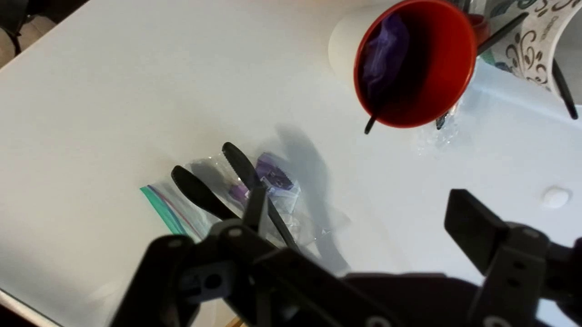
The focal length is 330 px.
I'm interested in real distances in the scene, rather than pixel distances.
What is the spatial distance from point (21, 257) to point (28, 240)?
0.088 feet

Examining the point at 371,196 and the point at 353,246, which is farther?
the point at 353,246

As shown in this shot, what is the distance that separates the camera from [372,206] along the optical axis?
1.346 feet

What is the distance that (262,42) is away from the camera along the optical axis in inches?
12.15

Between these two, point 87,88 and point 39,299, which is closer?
point 87,88

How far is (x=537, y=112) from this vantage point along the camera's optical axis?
0.39 metres

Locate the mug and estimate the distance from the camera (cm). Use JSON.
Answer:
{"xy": [415, 72], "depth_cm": 28.7}

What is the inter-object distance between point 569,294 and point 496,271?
49 mm

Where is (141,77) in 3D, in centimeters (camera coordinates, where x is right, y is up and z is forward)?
(-13.9, 8.0, 30.7)

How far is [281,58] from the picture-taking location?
0.32 meters

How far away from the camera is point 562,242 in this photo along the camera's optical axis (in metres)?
0.49

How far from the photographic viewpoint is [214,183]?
14.33 inches

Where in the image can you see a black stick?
[370, 124]

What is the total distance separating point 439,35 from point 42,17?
1213 mm

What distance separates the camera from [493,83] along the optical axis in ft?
1.19

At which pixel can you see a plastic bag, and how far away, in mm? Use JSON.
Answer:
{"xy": [166, 209], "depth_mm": 360}

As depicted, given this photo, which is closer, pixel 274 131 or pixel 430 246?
pixel 274 131

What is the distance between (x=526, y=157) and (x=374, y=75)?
0.28 meters

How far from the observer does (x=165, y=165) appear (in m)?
0.35

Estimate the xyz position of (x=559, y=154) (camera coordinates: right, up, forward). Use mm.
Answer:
(334, 13, 419)
